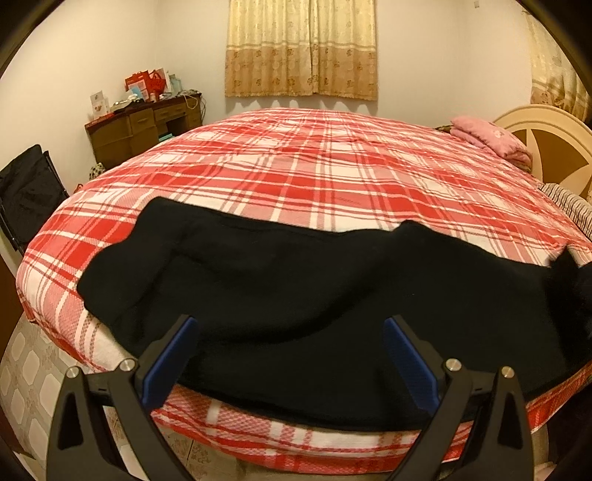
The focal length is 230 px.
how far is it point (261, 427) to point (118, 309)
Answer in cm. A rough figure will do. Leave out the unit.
12

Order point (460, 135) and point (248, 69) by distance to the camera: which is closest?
point (460, 135)

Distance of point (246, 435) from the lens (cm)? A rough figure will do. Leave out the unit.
10

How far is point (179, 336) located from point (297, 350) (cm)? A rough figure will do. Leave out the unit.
7

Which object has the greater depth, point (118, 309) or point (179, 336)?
point (118, 309)

